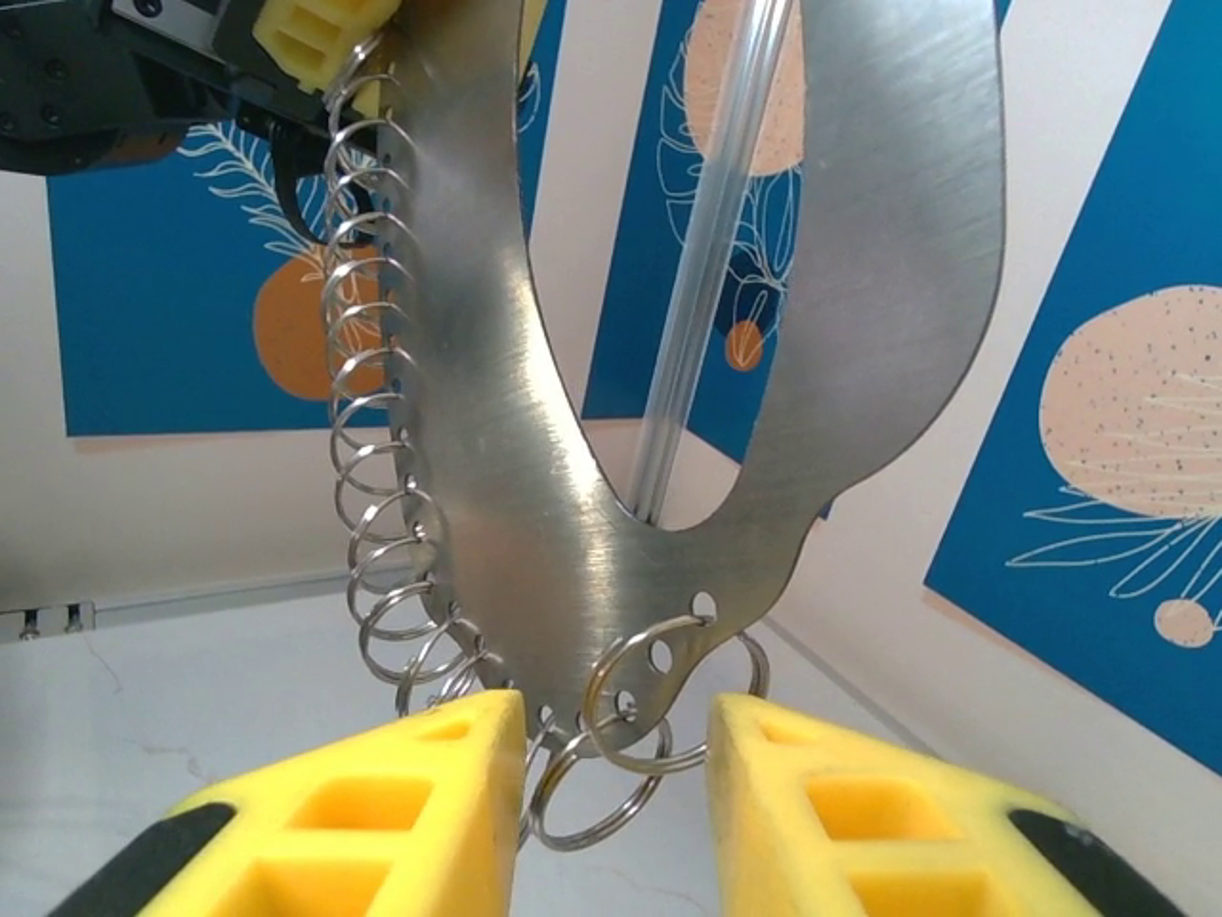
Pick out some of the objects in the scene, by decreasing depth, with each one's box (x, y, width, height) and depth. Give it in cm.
- clear plastic tube: [628, 0, 168, 523], 81.6 cm
- blue art poster: [582, 0, 222, 460], 79.4 cm
- blue art poster: [48, 0, 517, 436], 63.7 cm
- blue art poster: [926, 0, 296, 772], 59.5 cm
- silver metal ring: [323, 73, 78, 63], 15.2 cm
- silver metal ring: [325, 29, 59, 78], 14.5 cm

